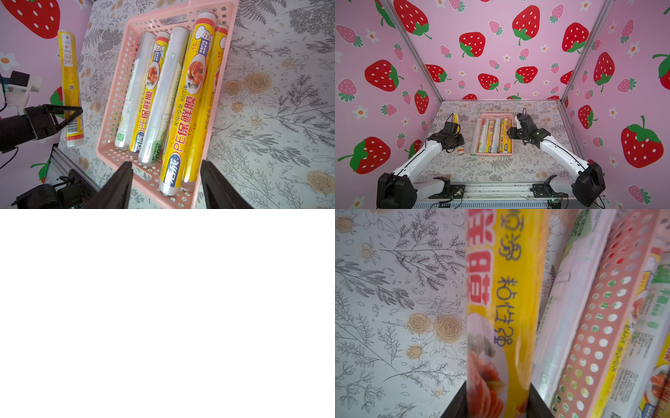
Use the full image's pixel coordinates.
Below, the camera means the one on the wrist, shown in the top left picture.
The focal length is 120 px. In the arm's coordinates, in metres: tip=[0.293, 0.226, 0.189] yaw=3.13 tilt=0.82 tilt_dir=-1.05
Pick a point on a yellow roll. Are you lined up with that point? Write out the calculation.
Yellow roll: at (70, 72)
Going straight down, the gripper lands at: (202, 148)
Error right in the image: about -0.316 m
Error up in the image: about 0.168 m
Image right, in the arm's axes = (cos(yaw), sin(yaw)) = (cos(3.13), sin(3.13)) = (-1.000, 0.012)
Image up, in the arm's axes = (-sin(yaw), cos(yaw)) = (-0.012, -1.000)
Move = error right * image right + error up * image up = -0.316 * (-1.000, 0.012) + 0.168 * (-0.012, -1.000) = (0.314, -0.172) m
New position = tip + move = (0.293, 0.226) + (0.314, -0.172) = (0.607, 0.054) m
Distance to move = sqrt(0.314^2 + (-0.172)^2) = 0.358 m
Lined up (within 0.02 m)? 0.358 >= 0.02, so no
